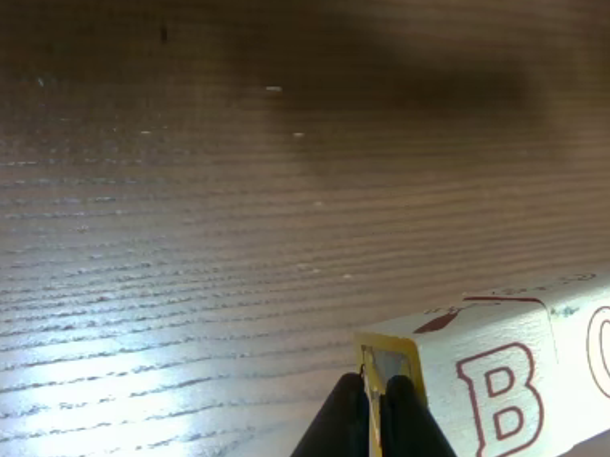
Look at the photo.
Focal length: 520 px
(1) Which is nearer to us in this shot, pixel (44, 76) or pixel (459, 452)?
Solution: pixel (459, 452)
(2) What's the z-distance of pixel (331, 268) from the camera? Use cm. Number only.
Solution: 20.2
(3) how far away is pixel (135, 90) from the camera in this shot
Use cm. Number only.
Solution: 16.8
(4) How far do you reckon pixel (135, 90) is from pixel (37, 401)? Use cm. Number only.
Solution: 10.2
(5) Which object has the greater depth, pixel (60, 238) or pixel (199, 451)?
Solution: pixel (199, 451)
